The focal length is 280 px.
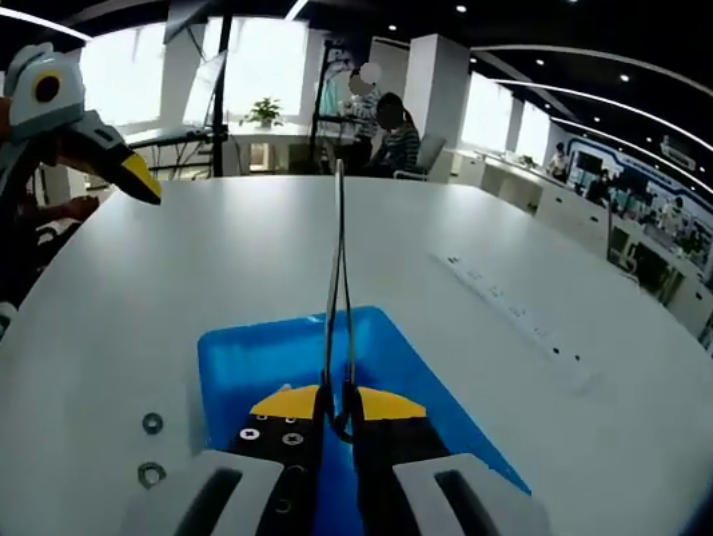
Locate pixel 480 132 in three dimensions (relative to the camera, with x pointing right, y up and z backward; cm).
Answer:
(230.5, 245.2, -441.7)

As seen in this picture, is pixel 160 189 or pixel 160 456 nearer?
pixel 160 456

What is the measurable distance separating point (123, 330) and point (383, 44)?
5.003 m

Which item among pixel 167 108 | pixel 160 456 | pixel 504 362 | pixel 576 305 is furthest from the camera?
pixel 167 108

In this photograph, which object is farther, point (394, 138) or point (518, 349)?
point (394, 138)

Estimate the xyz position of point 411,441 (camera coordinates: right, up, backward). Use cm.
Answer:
(1.6, -5.0, -6.9)

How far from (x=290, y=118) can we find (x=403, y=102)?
180.7 centimetres

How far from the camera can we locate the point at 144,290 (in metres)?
0.234

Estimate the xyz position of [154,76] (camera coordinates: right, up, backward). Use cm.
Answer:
(-286.9, 275.2, -255.9)

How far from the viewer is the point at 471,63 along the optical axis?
147.32 inches

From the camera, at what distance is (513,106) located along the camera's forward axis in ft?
14.676

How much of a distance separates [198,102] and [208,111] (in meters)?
0.134

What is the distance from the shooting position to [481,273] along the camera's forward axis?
38.0cm

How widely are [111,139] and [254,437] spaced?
0.781ft

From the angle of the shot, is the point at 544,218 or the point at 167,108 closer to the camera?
the point at 544,218

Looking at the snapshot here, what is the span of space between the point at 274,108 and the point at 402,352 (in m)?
3.277

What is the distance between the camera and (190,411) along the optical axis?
0.146 meters

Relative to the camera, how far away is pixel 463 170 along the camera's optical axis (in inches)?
116.96

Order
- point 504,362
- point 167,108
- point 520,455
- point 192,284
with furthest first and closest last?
point 167,108, point 192,284, point 504,362, point 520,455

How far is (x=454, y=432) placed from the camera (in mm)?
126

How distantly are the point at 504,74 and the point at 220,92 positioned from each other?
18.409 feet

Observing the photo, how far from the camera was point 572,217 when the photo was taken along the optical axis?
183.2cm

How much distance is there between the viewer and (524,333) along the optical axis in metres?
0.270
